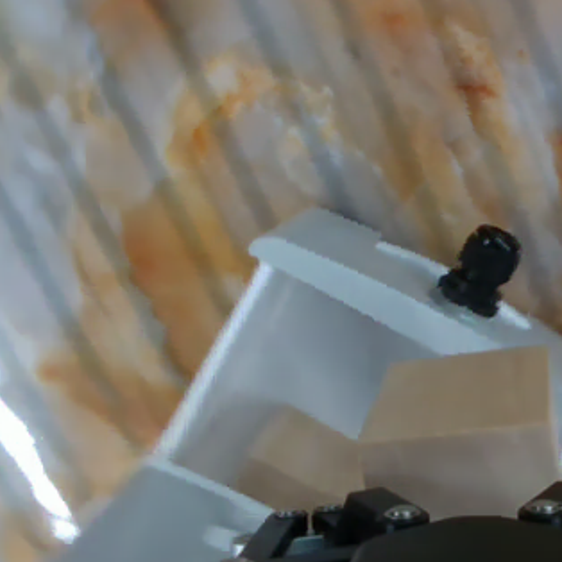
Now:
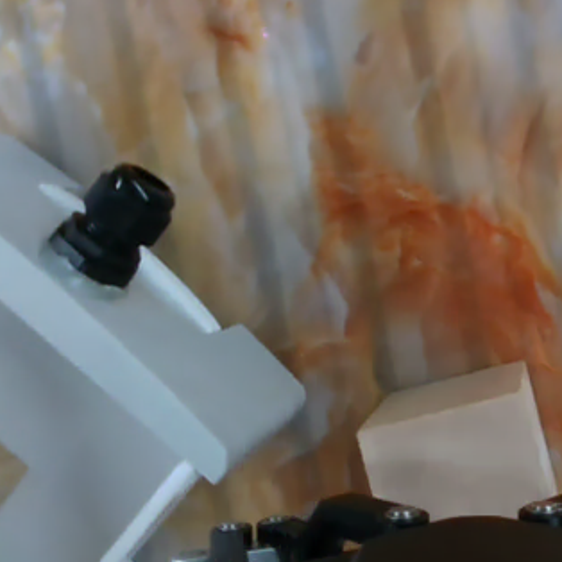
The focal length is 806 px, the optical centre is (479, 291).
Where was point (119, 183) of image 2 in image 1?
[486, 242]
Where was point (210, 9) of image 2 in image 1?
[455, 70]
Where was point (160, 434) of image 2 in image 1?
[561, 415]
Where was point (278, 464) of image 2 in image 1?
out of view
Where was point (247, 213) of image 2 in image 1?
[513, 226]
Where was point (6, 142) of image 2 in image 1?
[321, 213]
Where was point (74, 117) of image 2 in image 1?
[358, 178]
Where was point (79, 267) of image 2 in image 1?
[473, 310]
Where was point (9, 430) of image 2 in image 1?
[359, 430]
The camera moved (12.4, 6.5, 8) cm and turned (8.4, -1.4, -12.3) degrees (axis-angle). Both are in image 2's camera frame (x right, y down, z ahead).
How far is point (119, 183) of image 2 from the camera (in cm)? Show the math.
Same point in image 1: (486, 242)
Lens distortion: small
Corrected for the turn = (486, 242) rotated by (-8.4, 1.4, 12.3) degrees = (503, 364)
Parallax in x = 503 - 119 = 384 px
Pixels from centre = 503 - 479 = 24 px
Depth = (focal length * move right - pixels from centre * move ahead) / parallax = (806 * 12.4 - 24 * 8) / 384 = (9994.4 - 192) / 384 = 9802.4 / 384 = 25.5 cm
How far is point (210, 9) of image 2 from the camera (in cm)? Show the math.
Same point in image 1: (455, 70)
Lens distortion: small
Corrected for the turn = (455, 70) rotated by (-8.4, 1.4, 12.3) degrees = (509, 194)
Parallax in x = 509 - 210 = 299 px
Pixels from centre = 509 - 479 = 30 px
Depth = (focal length * move right - pixels from centre * move ahead) / parallax = (806 * 12.4 - 30 * 8) / 299 = (9994.4 - 240) / 299 = 9754.4 / 299 = 32.6 cm
